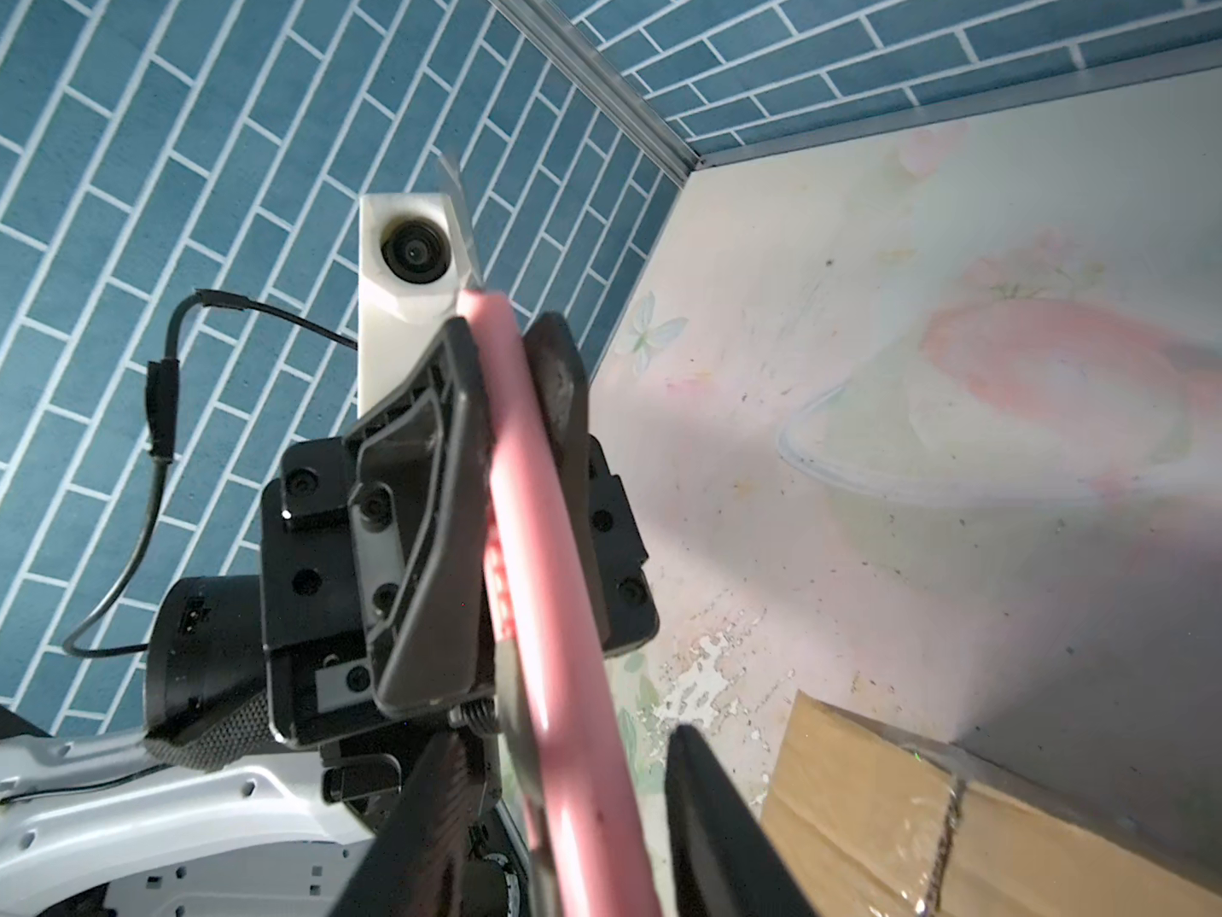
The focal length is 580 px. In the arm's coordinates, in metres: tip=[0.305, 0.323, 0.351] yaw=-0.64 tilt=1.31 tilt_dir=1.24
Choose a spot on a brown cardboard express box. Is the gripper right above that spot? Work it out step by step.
Brown cardboard express box: at (903, 829)
Going straight down, the gripper lands at: (961, 845)
Gap right in the image ≈ -0.016 m
Gap up in the image ≈ 0.007 m
Image right, in the arm's axes = (cos(yaw), sin(yaw)) = (cos(-0.64), sin(-0.64)) = (0.802, -0.597)
Image up, in the arm's axes = (-sin(yaw), cos(yaw)) = (0.597, 0.802)
Move = gap right × image right + gap up × image up = -0.016 × (0.802, -0.597) + 0.007 × (0.597, 0.802) = (-0.009, 0.015) m
New position = tip + move = (0.305, 0.323) + (-0.009, 0.015) = (0.296, 0.338) m
Length of the move = √((-0.009)² + 0.015²) = 0.017 m
Lined up (within 0.02 m)? 0.017 < 0.02, so yes
